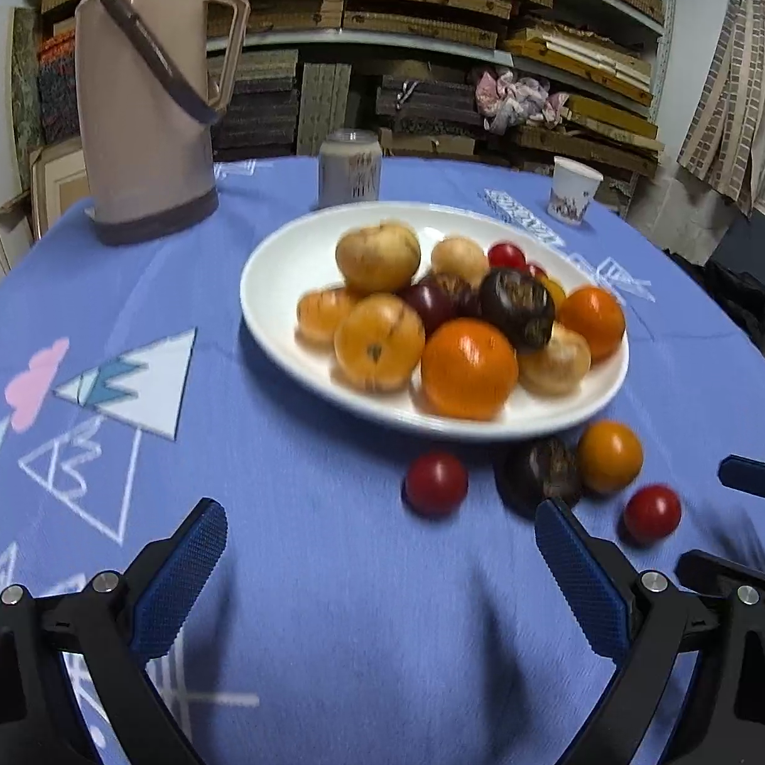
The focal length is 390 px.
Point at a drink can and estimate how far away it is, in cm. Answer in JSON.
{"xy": [349, 169], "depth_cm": 33.1}
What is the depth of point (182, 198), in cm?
33.3
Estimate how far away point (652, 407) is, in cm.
22.6
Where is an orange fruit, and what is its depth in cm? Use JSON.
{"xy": [610, 456], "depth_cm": 15.9}
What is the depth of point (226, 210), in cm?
38.6
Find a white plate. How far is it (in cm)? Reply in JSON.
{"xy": [280, 316], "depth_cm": 22.8}
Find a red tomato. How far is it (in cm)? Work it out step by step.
Location: (435, 484)
Endpoints: (424, 517), (448, 453)
Size in the image = √((448 − 424)² + (517 − 453)²) = 68 px
Real size ≈ 2.9 cm
Distance = focal length × real size / size in the image = 390 × 2.9 / 68 = 16.6 cm
